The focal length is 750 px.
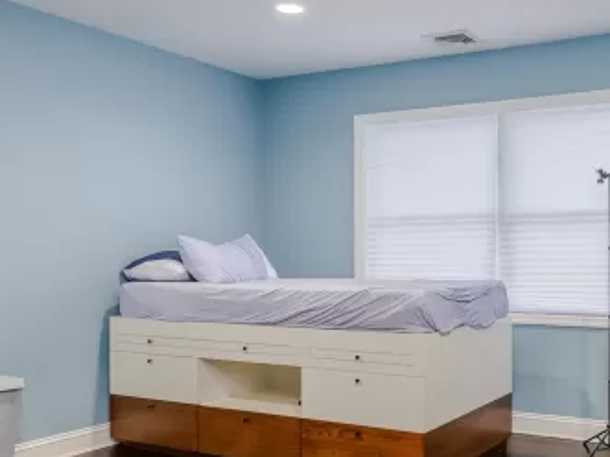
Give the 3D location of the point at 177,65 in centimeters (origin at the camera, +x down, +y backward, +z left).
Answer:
(-109, -534, 81)

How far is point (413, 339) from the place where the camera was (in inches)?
139

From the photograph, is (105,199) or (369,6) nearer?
(369,6)

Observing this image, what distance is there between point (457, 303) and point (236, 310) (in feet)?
4.13

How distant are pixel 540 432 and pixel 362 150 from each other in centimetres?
233

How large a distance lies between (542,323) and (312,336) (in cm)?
158

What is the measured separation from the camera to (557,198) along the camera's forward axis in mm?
4558

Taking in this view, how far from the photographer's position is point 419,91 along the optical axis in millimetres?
5177

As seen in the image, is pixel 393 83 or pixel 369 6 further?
pixel 393 83

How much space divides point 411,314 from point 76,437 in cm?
226

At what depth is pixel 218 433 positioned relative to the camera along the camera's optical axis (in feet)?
13.9

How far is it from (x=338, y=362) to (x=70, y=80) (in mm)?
2323

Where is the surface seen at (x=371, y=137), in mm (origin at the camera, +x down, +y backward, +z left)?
(-657, -5452, -494)

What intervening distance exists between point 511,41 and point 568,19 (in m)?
0.52

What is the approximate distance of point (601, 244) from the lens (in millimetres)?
4371

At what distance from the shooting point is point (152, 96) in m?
5.16

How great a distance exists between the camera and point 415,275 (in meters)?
5.18

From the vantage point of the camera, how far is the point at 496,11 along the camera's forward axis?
4.09 metres

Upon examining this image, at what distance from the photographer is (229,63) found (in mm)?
5545

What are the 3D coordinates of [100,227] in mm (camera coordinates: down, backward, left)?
(4, -4828, 1193)

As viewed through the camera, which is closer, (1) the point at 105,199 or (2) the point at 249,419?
(2) the point at 249,419
